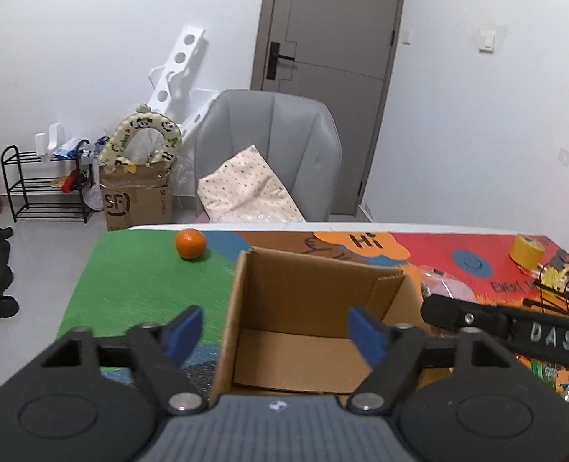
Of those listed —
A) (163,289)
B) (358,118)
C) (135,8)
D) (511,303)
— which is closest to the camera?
(163,289)

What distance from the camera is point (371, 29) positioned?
1624 millimetres

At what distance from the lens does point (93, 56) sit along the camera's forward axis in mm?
1368

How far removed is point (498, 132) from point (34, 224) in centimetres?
264.9

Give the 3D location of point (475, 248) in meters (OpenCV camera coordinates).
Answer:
(0.410, 0.035, 0.577)

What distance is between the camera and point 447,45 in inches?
48.52

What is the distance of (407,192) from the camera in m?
1.69

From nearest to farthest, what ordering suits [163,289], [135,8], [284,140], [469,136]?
1. [163,289]
2. [284,140]
3. [469,136]
4. [135,8]

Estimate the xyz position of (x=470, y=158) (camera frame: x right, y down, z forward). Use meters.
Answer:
(0.830, -0.327, 1.183)

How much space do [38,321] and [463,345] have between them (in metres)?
1.52

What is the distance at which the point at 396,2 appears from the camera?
153.9 centimetres

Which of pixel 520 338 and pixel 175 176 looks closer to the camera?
pixel 520 338

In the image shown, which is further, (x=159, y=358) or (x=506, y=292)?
(x=506, y=292)

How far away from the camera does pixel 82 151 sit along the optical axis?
1.42 meters

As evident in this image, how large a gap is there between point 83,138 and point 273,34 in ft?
4.33

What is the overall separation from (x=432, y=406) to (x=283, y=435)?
0.03 metres

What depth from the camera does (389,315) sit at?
0.954ft

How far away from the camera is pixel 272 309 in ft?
0.98

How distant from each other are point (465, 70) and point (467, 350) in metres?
1.56

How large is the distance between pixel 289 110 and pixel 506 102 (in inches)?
34.84

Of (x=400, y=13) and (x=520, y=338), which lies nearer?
(x=520, y=338)

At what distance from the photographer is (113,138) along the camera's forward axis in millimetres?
1335

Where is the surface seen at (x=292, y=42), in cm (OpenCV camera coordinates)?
(5.5, -111.9, 160.8)
